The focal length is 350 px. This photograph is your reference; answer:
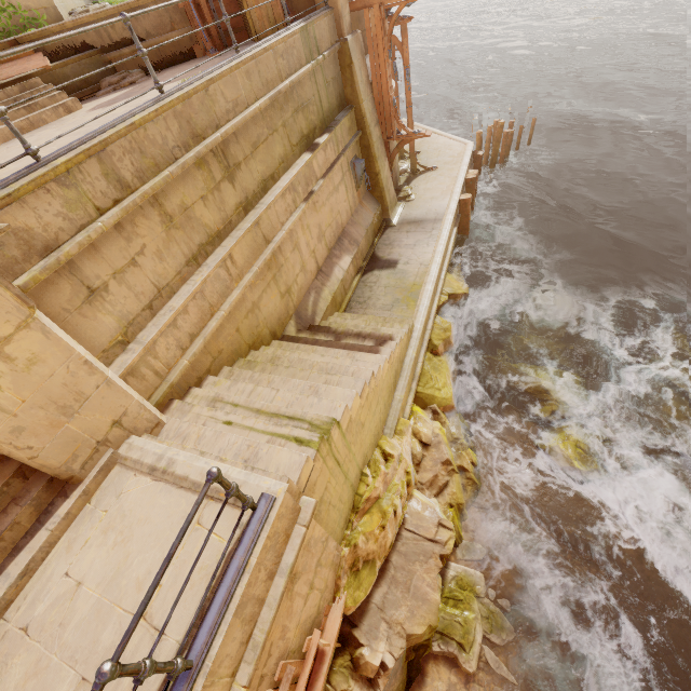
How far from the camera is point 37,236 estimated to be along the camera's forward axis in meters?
3.74

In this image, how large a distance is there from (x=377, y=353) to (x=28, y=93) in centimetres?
857

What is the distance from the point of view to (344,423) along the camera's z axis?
510 cm

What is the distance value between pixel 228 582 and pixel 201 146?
5.87 m

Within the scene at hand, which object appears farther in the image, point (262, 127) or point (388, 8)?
point (388, 8)

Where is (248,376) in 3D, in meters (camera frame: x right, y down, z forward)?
(-1.71, 0.54, 6.11)

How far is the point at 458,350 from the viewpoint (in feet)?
35.7

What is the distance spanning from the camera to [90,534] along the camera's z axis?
3602 millimetres

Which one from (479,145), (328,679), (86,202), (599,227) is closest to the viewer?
(86,202)

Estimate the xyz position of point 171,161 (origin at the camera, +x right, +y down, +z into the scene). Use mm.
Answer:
(-2581, -2724, 5113)

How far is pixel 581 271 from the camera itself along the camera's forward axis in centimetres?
1242

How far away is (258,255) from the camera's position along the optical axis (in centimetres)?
695

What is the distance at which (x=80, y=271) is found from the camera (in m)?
4.17

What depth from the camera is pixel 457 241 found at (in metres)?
14.4

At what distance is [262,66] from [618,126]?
2127cm

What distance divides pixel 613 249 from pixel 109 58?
16.4m

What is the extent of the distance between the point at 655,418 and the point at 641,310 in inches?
155

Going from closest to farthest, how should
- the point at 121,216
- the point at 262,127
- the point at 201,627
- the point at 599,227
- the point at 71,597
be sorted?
the point at 201,627
the point at 71,597
the point at 121,216
the point at 262,127
the point at 599,227

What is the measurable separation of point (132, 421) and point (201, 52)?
9.32 metres

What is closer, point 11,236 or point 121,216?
point 11,236

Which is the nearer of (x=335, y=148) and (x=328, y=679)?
(x=328, y=679)

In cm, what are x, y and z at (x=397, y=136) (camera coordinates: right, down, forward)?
(176, -702, 1160)

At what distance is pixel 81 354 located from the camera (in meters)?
3.69
